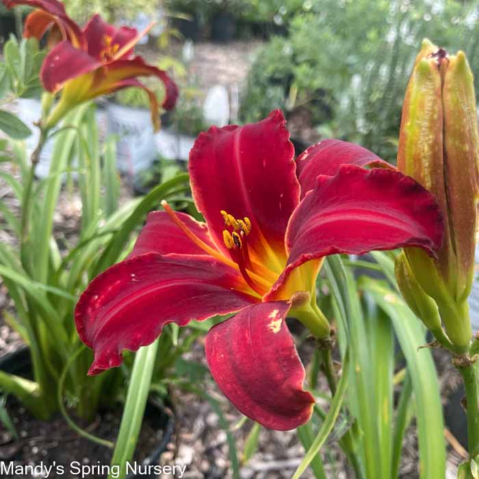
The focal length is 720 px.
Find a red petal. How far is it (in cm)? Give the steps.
Pixel: (152, 302)
Opposite edges: (77, 328), (236, 273)
Size in pixels = √((236 - 77)² + (328 - 273)²) = 168 px
Actual size ≈ 5.8 cm
Distance from the camera = focal length × actual size / size in pixels = 720 × 5.8 / 168 = 24.9 cm
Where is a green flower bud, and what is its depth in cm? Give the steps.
Pixel: (444, 177)
Opposite edges: (428, 40), (458, 344)
Size in pixels = √((458 - 428)² + (344 - 40)²) = 305 px
Actual size ≈ 9.2 cm
Distance from the camera = focal length × actual size / size in pixels = 720 × 9.2 / 305 = 21.7 cm
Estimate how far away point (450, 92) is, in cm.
21.1
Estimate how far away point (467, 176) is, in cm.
21.6
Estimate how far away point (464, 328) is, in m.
0.229
